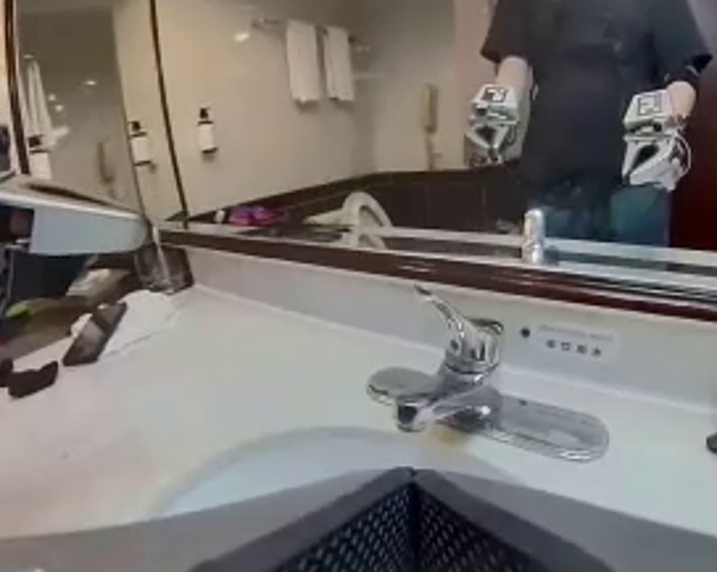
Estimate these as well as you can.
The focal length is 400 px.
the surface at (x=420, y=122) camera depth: 190.3 centimetres
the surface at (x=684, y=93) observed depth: 63.9 centimetres
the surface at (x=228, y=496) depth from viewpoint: 36.2 centimetres
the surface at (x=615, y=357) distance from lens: 36.3 centimetres
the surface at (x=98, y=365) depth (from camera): 62.0 centimetres
